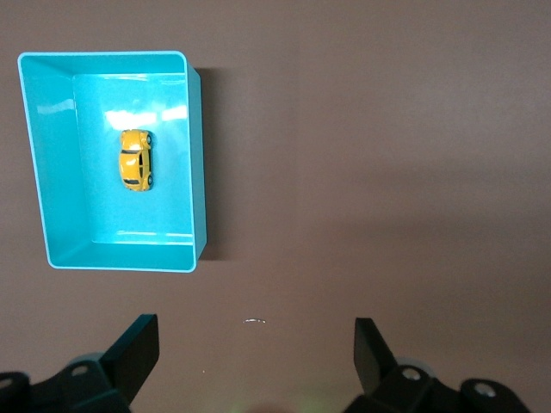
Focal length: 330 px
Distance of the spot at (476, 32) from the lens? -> 20.2 inches
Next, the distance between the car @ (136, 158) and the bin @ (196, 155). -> 4.3 inches
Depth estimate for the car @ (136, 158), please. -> 21.6 inches
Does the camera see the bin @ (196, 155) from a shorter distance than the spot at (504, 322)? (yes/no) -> yes
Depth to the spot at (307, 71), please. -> 21.2 inches
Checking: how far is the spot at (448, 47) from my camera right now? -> 20.5 inches
